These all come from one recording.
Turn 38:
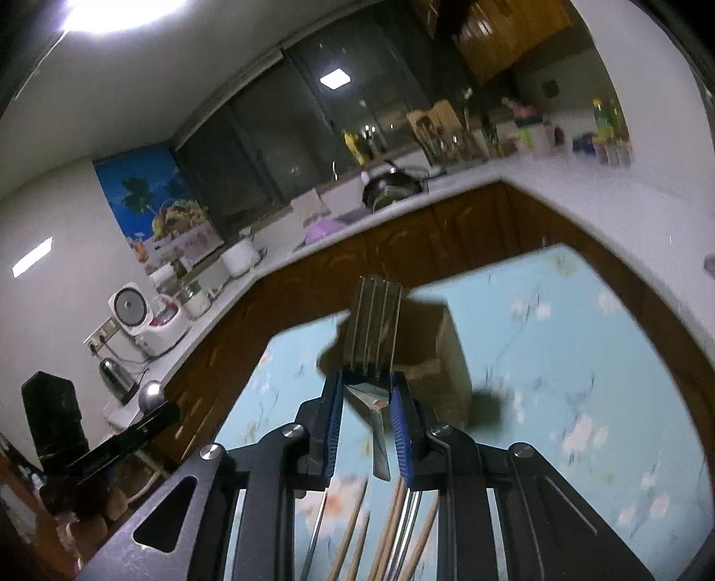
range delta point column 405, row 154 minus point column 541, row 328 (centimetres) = 113
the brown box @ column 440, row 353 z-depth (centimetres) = 22
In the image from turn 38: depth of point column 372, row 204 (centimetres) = 131
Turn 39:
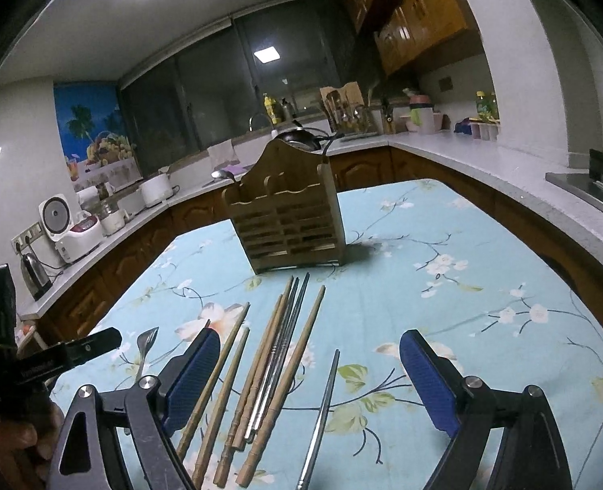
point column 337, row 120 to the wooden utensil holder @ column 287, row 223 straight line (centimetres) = 144
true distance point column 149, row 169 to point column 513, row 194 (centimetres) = 256
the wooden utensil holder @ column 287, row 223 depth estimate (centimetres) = 32
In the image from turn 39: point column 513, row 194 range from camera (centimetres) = 30
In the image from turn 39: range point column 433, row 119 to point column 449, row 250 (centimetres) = 122
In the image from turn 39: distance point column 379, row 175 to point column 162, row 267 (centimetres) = 110
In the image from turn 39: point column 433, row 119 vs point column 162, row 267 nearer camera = point column 162, row 267
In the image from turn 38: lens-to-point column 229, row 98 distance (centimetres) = 152
